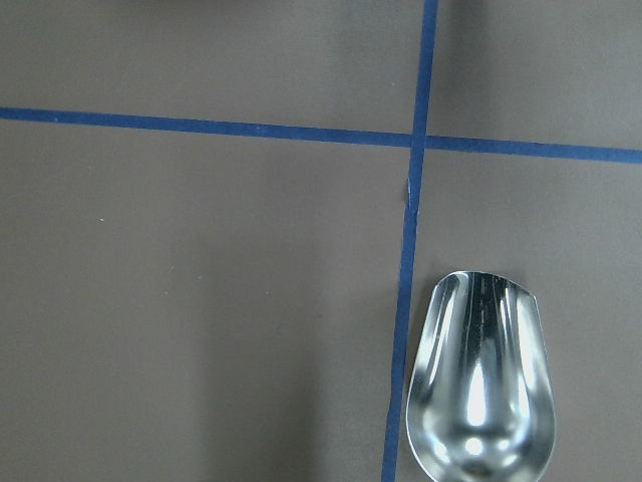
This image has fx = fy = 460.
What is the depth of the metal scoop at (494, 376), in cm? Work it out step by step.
True size ~ 9.4 cm
Opposite edges: (412, 376), (549, 376)
Size in the image = 549 - 412 = 137 px
Depth = focal length * true size / size in the image = 460 * 9.4 / 137 = 31.6 cm
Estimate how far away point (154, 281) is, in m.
0.363
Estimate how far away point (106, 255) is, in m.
0.367
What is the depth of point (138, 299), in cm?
36.4
